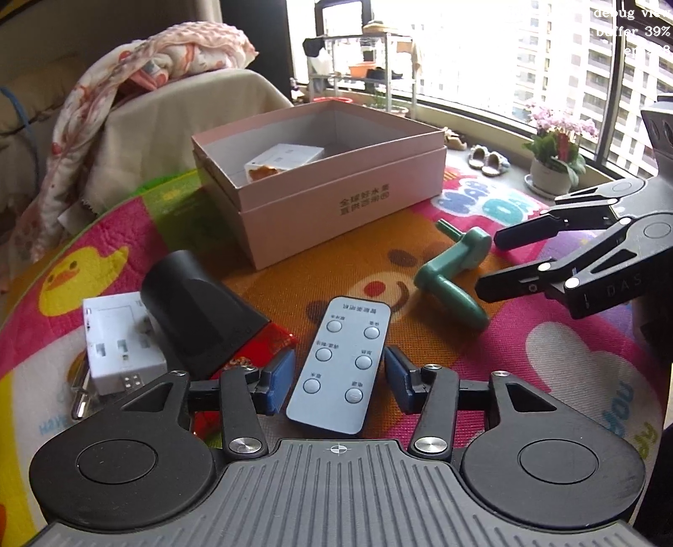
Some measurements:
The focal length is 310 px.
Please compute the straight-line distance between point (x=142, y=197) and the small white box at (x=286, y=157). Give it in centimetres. 20.4 cm
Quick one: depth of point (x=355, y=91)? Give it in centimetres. 240.7 cm
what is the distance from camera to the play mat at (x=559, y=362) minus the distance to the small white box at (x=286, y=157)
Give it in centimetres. -17.5 cm
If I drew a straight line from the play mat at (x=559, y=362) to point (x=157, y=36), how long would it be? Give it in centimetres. 60.0 cm
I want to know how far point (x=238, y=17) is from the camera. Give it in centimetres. 67.6 cm
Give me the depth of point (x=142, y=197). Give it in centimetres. 34.8 cm
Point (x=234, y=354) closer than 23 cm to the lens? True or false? True
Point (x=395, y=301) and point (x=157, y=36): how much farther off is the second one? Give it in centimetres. 11.0 cm
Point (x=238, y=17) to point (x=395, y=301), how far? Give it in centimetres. 99.5 cm
